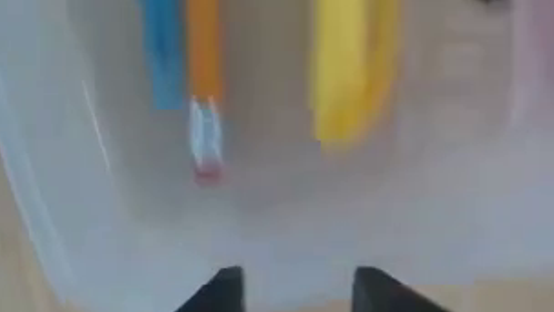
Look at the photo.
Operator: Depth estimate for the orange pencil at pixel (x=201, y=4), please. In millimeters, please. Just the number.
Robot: 131
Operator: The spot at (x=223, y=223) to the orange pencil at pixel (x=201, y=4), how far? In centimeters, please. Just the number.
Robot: 5.4
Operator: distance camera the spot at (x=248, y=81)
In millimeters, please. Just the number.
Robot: 141
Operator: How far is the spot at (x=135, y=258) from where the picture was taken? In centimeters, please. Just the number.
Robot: 15.6
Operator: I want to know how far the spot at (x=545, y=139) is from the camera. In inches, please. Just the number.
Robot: 5.7
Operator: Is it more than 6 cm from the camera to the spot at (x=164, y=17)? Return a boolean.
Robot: true
